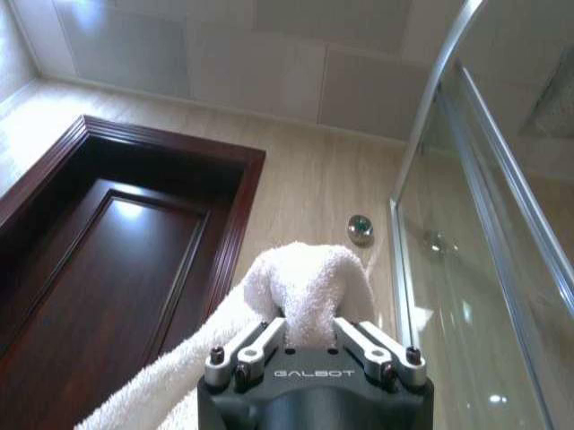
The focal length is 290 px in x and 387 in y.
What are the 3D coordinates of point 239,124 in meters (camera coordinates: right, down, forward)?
(-0.215, -0.313, 1.256)

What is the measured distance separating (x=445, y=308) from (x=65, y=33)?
1667 mm

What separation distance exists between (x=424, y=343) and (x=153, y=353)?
2.451 feet

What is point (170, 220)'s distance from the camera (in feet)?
3.636

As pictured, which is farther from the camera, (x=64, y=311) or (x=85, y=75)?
(x=85, y=75)

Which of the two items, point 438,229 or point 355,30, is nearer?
point 438,229

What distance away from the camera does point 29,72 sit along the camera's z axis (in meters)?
1.359

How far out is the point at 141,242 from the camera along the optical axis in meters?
1.044

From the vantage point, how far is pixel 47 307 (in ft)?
2.915

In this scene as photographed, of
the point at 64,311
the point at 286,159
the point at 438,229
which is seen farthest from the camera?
the point at 286,159

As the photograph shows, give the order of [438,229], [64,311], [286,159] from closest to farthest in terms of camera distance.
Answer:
[438,229] → [64,311] → [286,159]

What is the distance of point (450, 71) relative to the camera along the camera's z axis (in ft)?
2.438

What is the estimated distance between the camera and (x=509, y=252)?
43.7 centimetres

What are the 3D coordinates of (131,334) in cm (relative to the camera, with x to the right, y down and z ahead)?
(-47.1, 25.7, 86.4)

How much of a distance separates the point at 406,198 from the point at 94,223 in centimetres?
112.0

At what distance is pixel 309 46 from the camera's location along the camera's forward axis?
1085 millimetres

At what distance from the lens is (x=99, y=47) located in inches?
49.94

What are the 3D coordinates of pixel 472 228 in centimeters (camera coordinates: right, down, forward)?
(36.2, 1.3, 56.5)

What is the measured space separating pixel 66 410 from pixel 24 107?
1074mm

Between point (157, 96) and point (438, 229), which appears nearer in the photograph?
point (438, 229)

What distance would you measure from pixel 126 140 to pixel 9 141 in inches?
18.33

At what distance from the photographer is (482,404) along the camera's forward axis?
478 mm

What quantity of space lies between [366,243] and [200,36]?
88.1 cm
